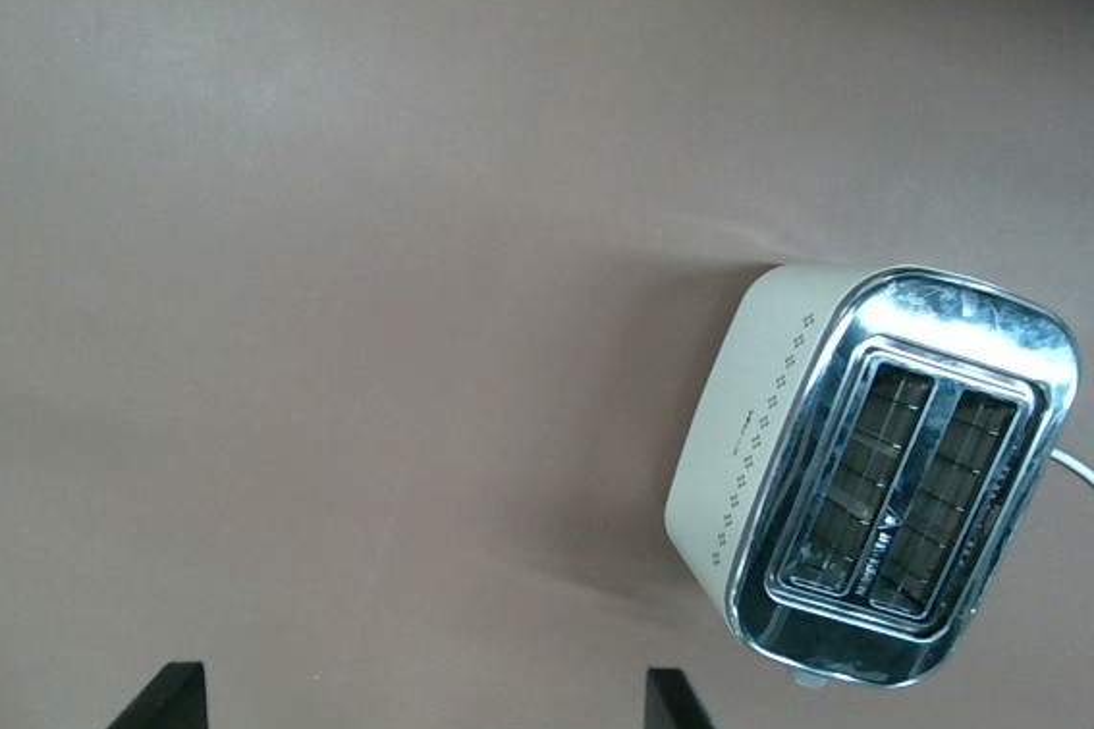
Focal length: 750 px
Question: I'd like to know the width of the toaster at pixel [882, 409]. Reply in plain English.
Answer: About 217 millimeters, judging by the image.

Question: Checking: how far is the toaster at pixel [882, 409] from my camera right now? Reply in plain English.
Answer: Looks like 452 millimeters.

